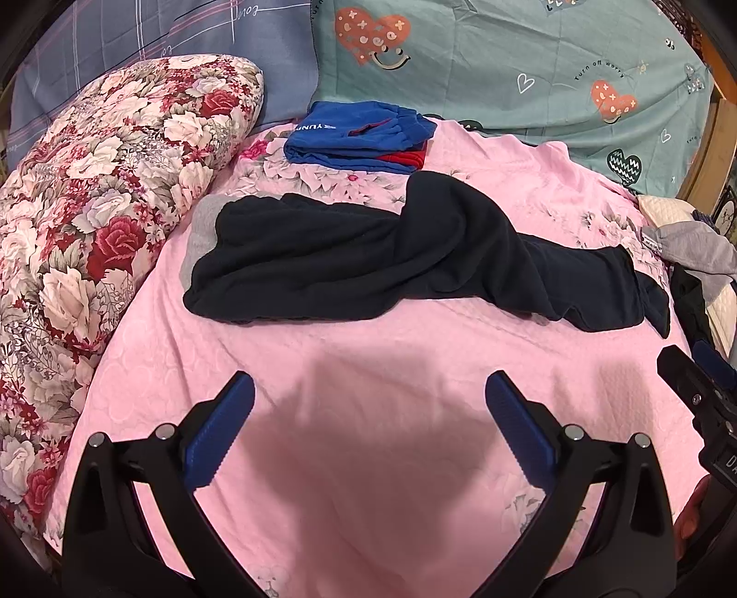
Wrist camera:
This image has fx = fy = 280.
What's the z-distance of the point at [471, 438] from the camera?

18.5 centimetres

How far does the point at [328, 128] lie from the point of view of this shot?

38.9 centimetres

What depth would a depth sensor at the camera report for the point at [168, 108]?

26.8 centimetres

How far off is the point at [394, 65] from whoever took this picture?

44.7 centimetres

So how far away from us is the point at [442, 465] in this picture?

17.3 centimetres

